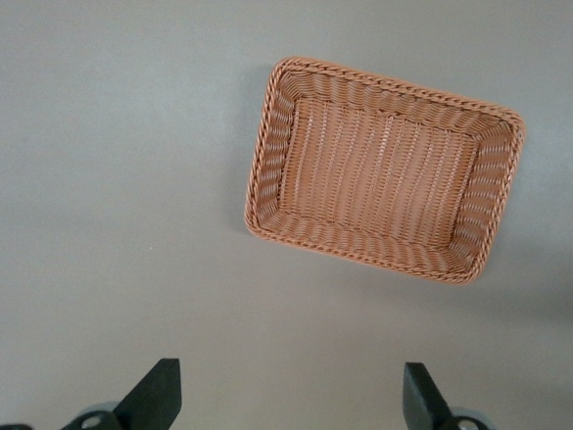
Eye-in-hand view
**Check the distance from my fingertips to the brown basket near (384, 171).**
450 mm

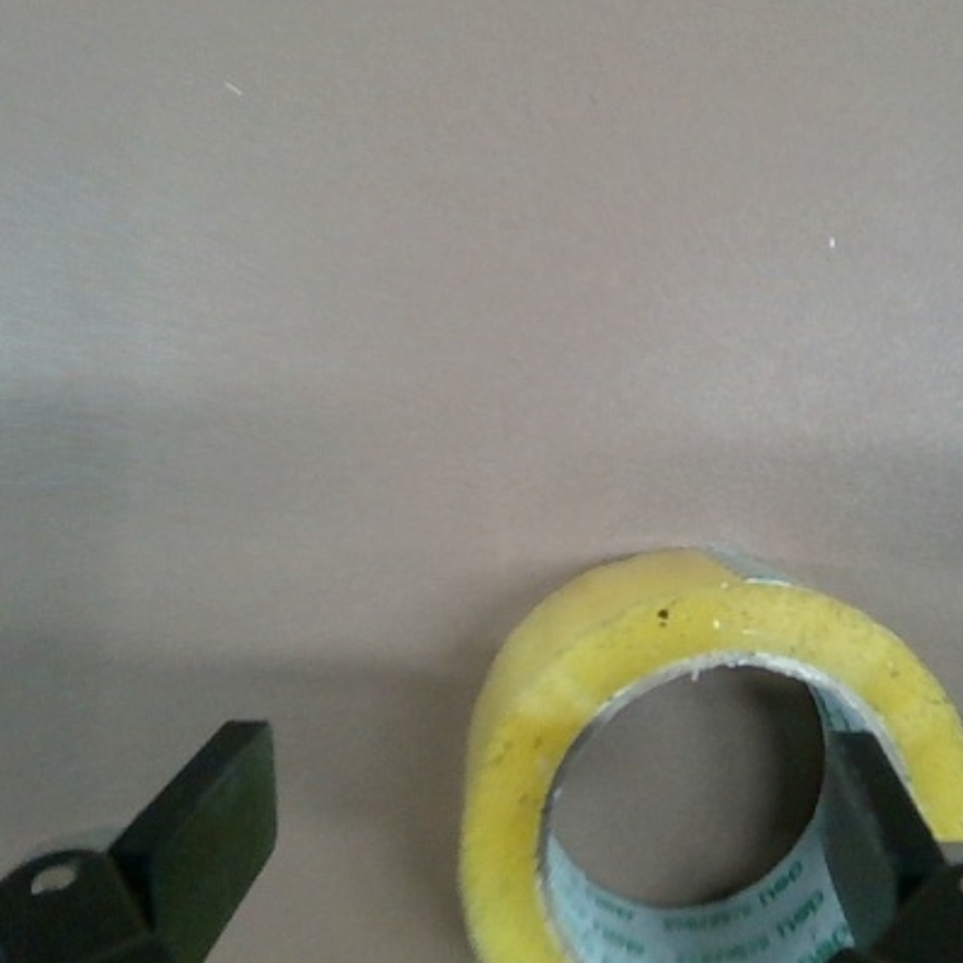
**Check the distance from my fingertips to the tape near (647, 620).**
35 mm

